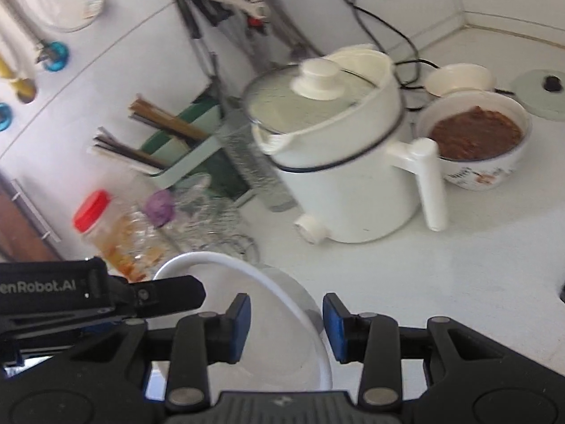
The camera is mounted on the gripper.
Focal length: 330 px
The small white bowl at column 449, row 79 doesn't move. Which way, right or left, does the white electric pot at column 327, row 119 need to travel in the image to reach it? right
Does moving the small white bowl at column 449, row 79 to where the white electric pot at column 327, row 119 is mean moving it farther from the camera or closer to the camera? closer
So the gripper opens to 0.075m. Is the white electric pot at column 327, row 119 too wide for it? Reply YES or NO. YES.
